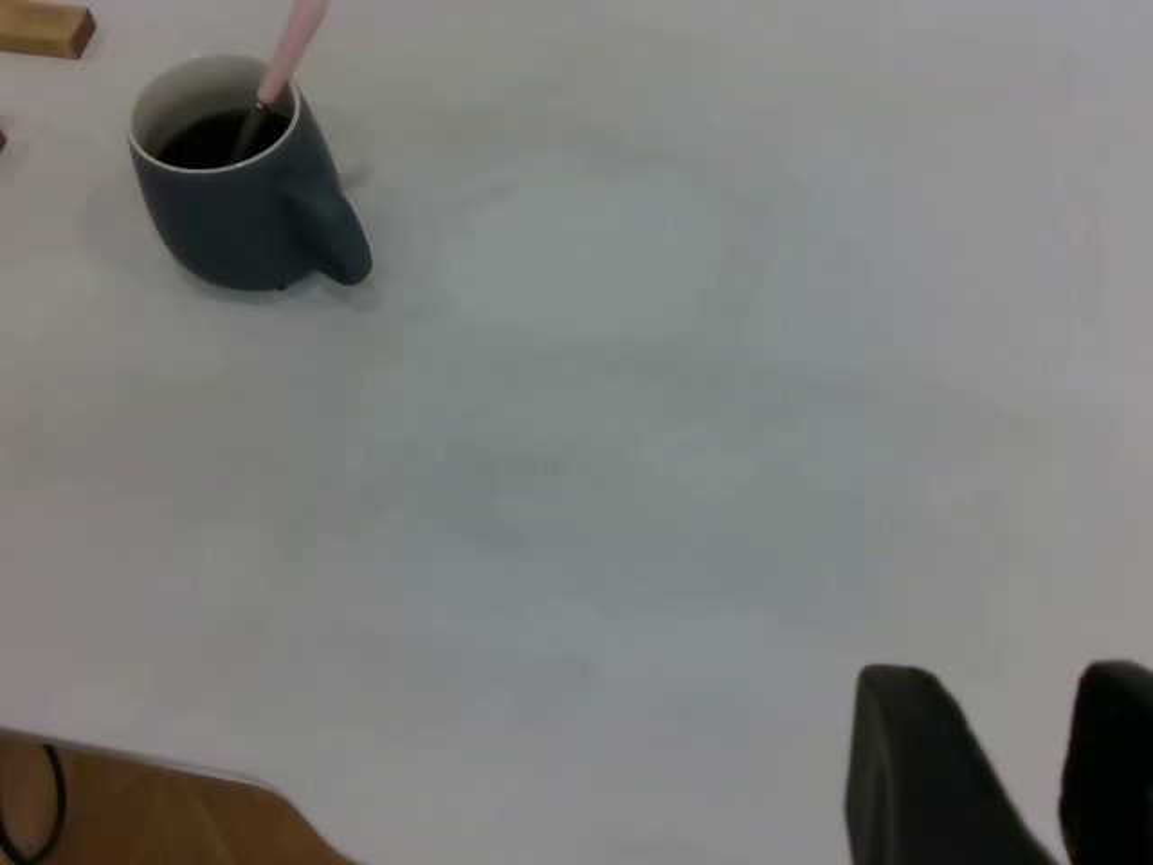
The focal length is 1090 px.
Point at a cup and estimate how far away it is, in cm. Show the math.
Position in the image: (235, 209)
Edges: (154, 221), (328, 148)
Apparent size = sqrt((328 - 154)^2 + (221 - 148)^2) = 189 px
True size: about 9.1 cm
Depth = focal length * true size / apparent size = 1090 * 9.1 / 189 = 52.5 cm
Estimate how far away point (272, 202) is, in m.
0.52
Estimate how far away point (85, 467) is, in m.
0.53
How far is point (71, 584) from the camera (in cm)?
49.9
